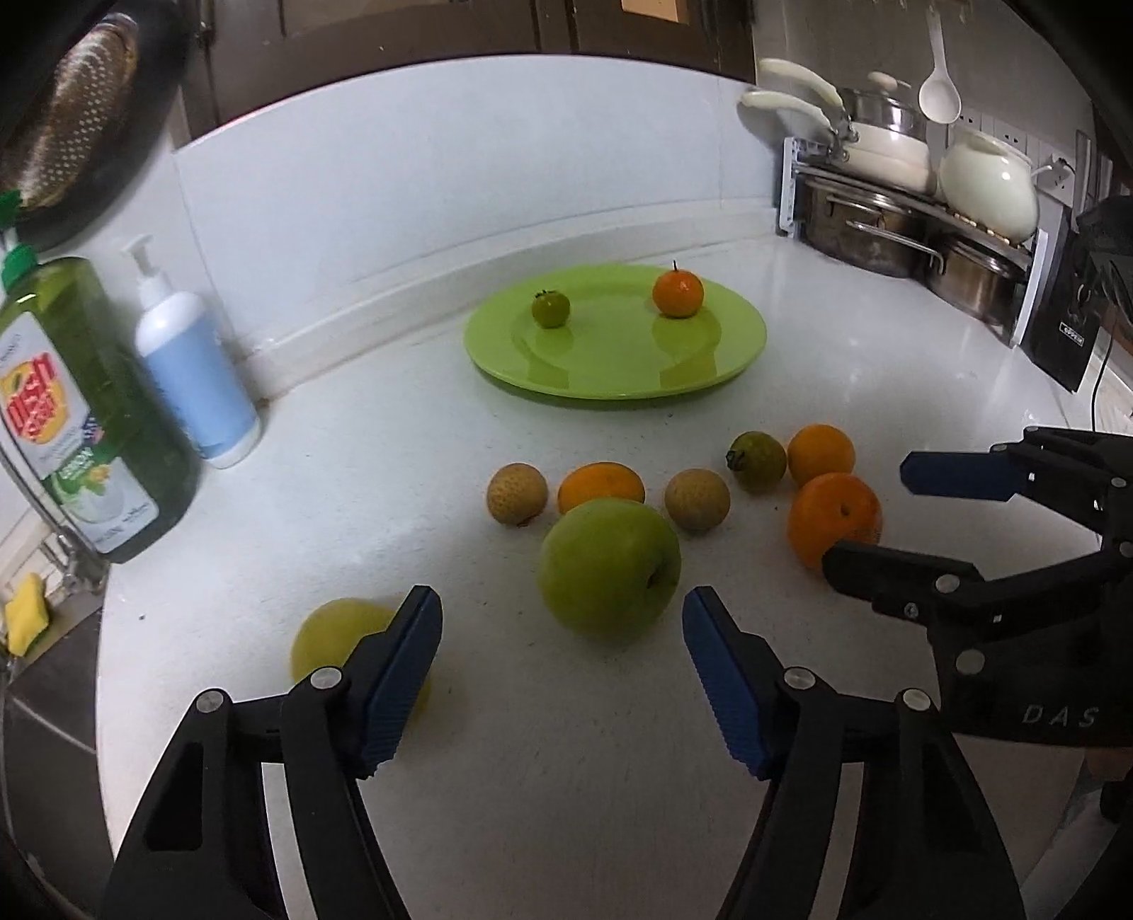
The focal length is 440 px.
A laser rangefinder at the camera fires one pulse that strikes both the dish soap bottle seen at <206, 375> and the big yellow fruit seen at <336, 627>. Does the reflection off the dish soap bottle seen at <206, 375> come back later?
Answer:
yes
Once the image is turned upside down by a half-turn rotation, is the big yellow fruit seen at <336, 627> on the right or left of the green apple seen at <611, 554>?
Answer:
right
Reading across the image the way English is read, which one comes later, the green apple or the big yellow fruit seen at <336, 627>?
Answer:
the green apple
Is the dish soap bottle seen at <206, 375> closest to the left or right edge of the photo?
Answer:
left
